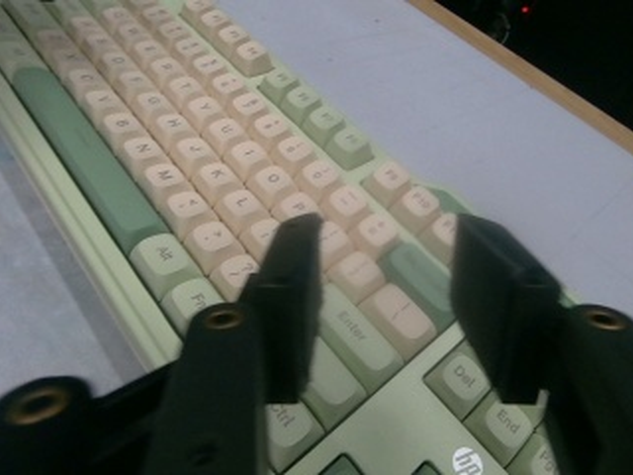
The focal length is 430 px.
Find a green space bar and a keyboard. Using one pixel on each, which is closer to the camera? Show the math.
Green space bar: pixel (119, 202), depth ≈ 16.4 cm
Keyboard: pixel (180, 143), depth ≈ 19.0 cm
Depths: 16.4 < 19.0
Closer to the camera: green space bar
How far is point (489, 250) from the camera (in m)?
0.085
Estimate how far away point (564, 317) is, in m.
0.071
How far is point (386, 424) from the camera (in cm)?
14.0
